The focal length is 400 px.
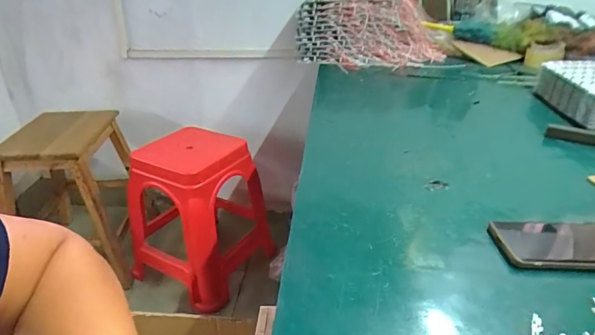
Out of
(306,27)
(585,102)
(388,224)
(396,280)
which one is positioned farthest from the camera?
(306,27)

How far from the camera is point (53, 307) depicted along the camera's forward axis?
270 millimetres

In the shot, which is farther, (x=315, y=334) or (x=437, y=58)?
(x=437, y=58)

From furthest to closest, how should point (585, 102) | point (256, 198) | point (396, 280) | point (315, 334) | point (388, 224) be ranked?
point (256, 198)
point (585, 102)
point (388, 224)
point (396, 280)
point (315, 334)

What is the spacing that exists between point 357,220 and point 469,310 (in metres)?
0.160

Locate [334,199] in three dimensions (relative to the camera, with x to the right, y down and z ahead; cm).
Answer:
(4.9, 4.2, 53.1)

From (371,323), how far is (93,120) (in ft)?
4.529

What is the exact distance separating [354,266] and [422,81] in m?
0.802

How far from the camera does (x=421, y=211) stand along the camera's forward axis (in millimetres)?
512

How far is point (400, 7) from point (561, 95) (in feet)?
1.728

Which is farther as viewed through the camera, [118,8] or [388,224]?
[118,8]

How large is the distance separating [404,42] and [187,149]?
2.508 ft

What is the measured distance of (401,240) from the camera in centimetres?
45.8

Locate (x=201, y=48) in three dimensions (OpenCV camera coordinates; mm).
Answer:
(-351, -436, 1467)

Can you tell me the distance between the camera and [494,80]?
1050 millimetres

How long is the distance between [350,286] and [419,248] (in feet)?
0.344

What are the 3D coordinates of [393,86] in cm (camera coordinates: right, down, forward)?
(25.9, -21.8, 109.1)

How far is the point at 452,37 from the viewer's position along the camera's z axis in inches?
50.78

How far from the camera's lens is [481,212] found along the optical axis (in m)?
0.523

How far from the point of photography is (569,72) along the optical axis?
0.855 m

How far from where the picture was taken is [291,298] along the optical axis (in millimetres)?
369

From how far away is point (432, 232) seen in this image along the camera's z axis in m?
0.479

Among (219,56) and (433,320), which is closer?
(433,320)
